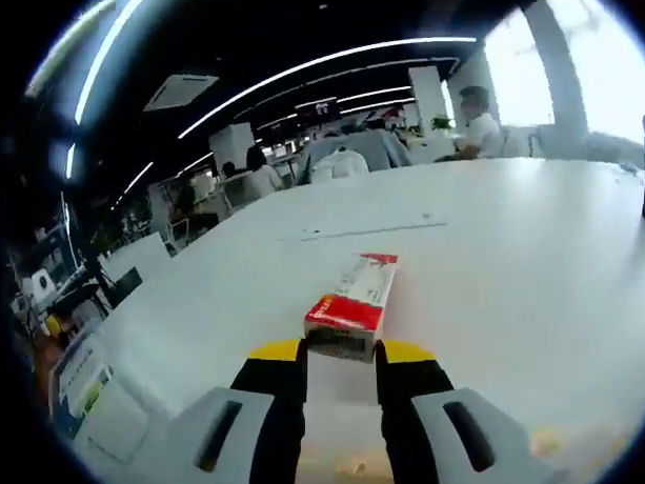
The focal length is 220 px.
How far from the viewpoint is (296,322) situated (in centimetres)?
21.5

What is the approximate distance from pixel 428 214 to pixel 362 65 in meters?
5.027

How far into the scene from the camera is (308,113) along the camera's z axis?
281.5cm

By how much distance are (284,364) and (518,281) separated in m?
0.220

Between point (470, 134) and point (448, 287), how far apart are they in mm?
1669

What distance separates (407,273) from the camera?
0.767 ft

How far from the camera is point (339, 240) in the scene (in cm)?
36.5

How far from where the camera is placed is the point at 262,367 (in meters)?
0.077

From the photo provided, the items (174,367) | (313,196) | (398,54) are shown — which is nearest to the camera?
(174,367)

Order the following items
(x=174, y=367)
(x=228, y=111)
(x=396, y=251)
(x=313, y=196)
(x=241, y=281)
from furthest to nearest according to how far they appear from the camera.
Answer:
(x=228, y=111) → (x=313, y=196) → (x=241, y=281) → (x=396, y=251) → (x=174, y=367)

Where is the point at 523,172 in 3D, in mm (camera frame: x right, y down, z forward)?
(592, -212, 438)

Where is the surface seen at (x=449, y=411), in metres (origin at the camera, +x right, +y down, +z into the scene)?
(0.038, 0.053, 0.045)

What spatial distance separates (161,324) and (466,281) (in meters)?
0.420

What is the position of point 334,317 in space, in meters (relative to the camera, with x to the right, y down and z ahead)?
(0.006, 0.039, 0.111)

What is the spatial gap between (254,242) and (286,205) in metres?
0.278

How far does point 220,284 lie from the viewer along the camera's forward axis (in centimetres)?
34.0

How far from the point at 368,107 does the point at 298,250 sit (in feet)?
18.653

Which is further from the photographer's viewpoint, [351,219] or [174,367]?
[351,219]

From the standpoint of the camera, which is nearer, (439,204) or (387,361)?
(387,361)

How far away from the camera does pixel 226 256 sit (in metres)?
0.457

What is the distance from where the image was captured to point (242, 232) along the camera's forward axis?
592mm

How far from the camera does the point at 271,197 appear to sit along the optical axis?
1.014 meters

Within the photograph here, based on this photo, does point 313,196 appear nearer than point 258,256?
No
